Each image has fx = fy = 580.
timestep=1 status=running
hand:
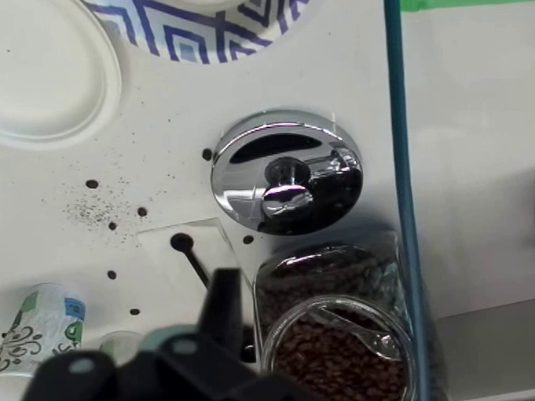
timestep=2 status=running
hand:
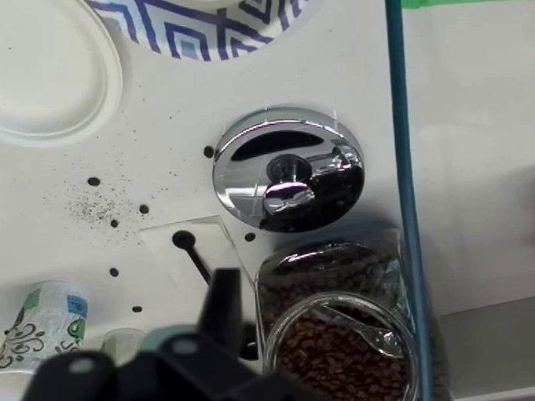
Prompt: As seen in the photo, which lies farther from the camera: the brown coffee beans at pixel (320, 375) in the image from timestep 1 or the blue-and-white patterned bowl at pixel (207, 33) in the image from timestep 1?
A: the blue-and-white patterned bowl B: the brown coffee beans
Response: B: the brown coffee beans

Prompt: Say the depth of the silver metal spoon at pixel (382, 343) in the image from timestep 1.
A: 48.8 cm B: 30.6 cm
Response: A: 48.8 cm

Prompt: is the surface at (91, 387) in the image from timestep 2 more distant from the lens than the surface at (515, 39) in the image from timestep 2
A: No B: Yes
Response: A: No

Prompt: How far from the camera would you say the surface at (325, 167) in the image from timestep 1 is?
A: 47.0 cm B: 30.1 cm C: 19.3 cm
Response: A: 47.0 cm

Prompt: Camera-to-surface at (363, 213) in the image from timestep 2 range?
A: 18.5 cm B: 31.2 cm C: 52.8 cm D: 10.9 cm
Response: C: 52.8 cm

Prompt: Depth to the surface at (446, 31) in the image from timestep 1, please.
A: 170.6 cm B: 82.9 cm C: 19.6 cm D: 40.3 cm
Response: D: 40.3 cm

